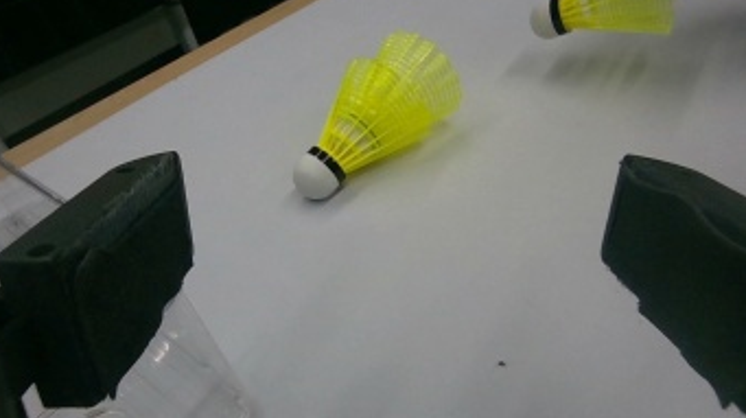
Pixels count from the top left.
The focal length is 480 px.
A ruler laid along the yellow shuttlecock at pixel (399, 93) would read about 0.104 m.
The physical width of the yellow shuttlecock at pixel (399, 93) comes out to 0.051 m.
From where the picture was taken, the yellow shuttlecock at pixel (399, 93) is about 0.267 m away.
